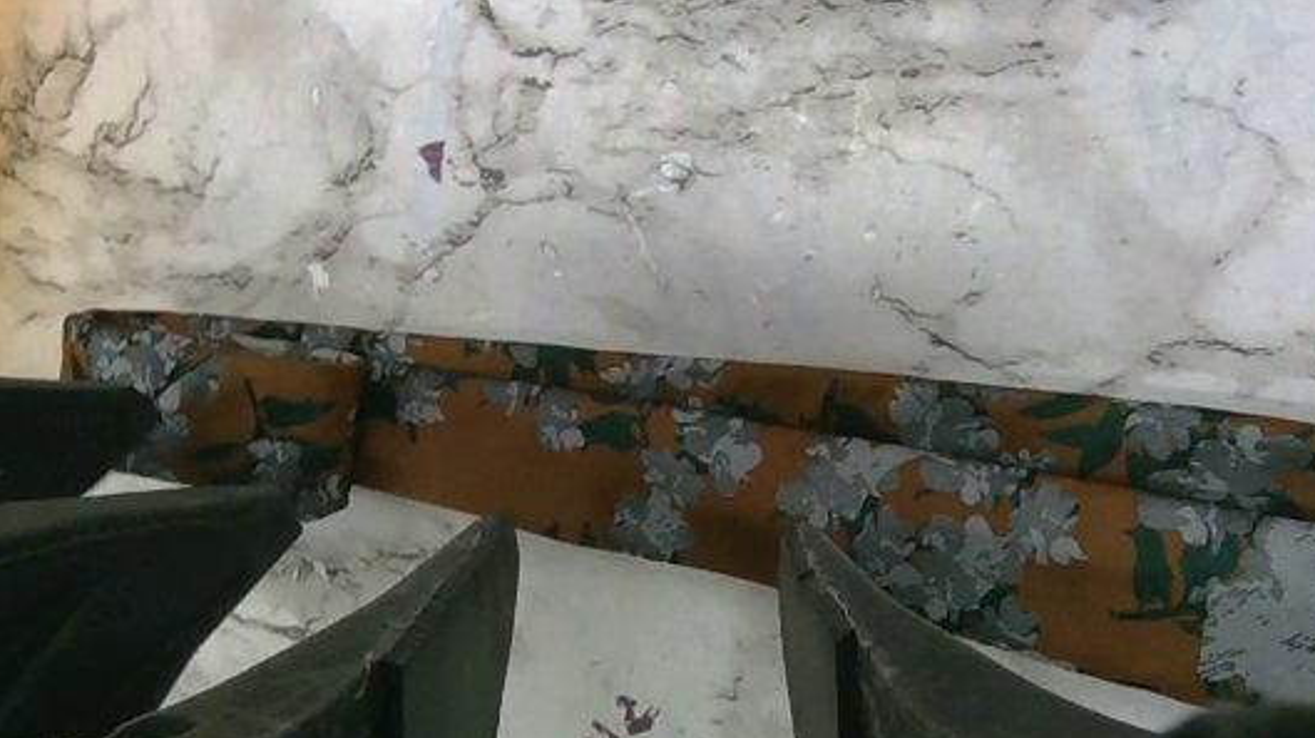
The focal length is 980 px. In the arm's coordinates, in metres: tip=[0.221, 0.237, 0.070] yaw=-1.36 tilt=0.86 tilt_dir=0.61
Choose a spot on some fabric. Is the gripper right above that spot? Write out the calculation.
Fabric: at (1196, 555)
Going straight down, the gripper lands at: (744, 501)
Offset right in the image ≈ 0.078 m
Offset up in the image ≈ -0.005 m
Image right, in the arm's axes = (cos(yaw), sin(yaw)) = (cos(-1.36), sin(-1.36)) = (0.209, -0.978)
Image up, in the arm's axes = (-sin(yaw), cos(yaw)) = (0.978, 0.209)
Move = offset right × image right + offset up × image up = 0.078 × (0.209, -0.978) + (-0.005) × (0.978, 0.209) = (0.011, -0.077) m
Target = tip + move = (0.221, 0.237) + (0.011, -0.077) = (0.232, 0.160) m
Distance to move = √(0.011² + (-0.077)²) = 0.078 m
Lined up (within 0.02 m)? 0.078 ≥ 0.02, so no
